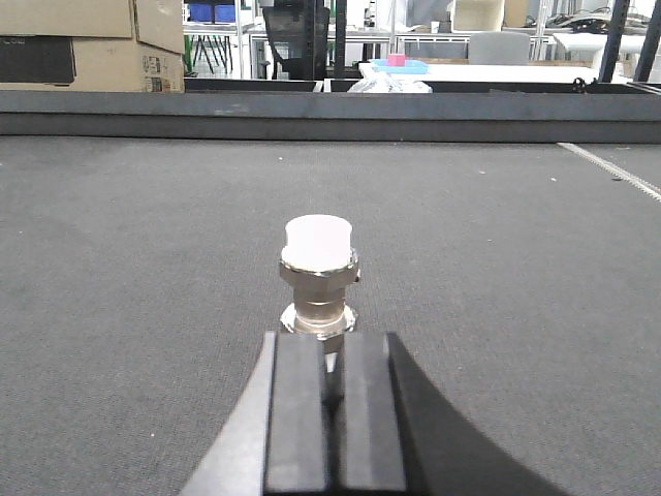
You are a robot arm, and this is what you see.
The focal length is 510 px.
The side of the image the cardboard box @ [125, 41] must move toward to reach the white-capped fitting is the right.
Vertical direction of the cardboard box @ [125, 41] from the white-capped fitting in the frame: up
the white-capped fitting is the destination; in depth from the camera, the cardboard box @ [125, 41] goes closer
